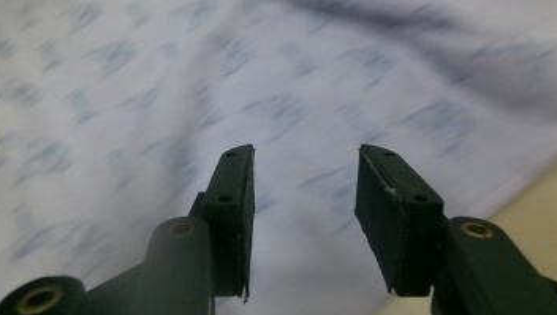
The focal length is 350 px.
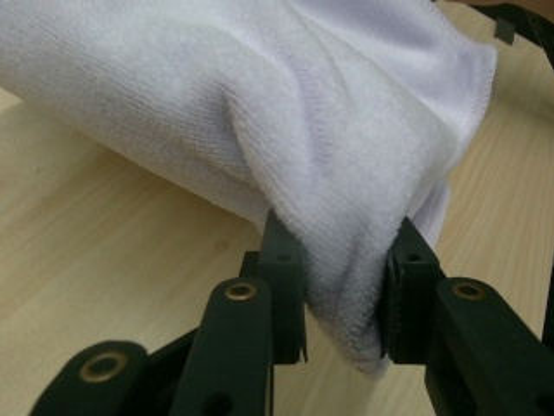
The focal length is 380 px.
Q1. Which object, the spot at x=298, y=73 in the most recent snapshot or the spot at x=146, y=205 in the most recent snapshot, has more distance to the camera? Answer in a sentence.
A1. The spot at x=146, y=205 in the most recent snapshot is farther.

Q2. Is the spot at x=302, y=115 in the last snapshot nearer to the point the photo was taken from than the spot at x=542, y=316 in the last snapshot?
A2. Yes.

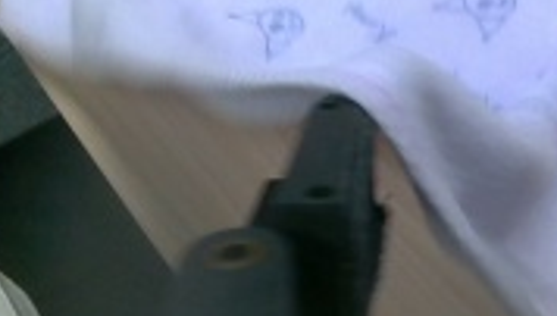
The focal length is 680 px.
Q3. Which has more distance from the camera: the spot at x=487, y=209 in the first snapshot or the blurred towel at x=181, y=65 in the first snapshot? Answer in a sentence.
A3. The blurred towel at x=181, y=65 in the first snapshot, it's more distant.

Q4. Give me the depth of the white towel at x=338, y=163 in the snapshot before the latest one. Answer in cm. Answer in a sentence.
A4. It's about 9.0 centimeters away.

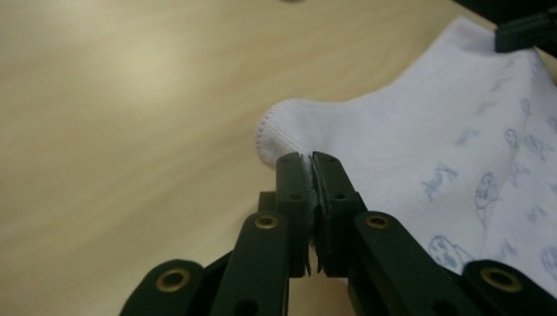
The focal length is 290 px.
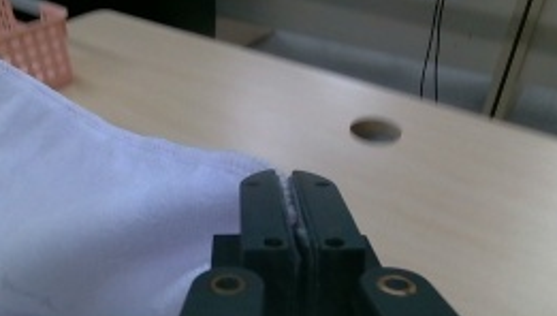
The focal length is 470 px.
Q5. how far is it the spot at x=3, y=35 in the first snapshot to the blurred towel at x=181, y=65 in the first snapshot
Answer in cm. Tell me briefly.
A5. About 13.5 centimeters.

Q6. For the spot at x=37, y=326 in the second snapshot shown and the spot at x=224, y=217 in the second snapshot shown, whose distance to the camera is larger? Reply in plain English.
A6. Looks like the spot at x=224, y=217 in the second snapshot shown.

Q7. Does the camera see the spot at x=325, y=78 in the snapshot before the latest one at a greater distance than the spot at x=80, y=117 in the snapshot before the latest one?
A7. Yes.

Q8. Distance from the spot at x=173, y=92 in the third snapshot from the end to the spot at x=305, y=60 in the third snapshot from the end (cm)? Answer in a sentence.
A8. I get 5.2 centimeters.

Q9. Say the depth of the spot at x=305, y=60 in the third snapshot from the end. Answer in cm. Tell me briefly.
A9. Estimated at 23.7 centimeters.

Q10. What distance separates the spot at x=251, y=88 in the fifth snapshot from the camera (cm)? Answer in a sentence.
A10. It's 53.7 centimeters away.

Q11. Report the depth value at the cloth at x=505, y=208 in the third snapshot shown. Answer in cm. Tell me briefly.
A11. About 14.4 centimeters from the camera.

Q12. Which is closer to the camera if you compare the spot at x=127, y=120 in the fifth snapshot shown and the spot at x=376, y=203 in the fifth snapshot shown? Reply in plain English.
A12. The spot at x=376, y=203 in the fifth snapshot shown, I think.

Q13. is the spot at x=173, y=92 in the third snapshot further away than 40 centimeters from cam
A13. No.

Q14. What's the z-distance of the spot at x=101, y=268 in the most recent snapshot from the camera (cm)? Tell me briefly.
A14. Looks like 18.2 centimeters.

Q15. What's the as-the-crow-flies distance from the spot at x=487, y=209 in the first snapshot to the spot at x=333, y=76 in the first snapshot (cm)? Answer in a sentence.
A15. That's roughly 10.0 centimeters.

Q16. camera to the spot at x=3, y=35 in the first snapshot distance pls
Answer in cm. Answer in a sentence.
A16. It's 23.0 centimeters away.

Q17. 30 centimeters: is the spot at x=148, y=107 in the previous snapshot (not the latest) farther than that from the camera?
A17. No.

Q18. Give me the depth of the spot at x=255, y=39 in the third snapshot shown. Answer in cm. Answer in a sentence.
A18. Its depth is about 25.0 centimeters.

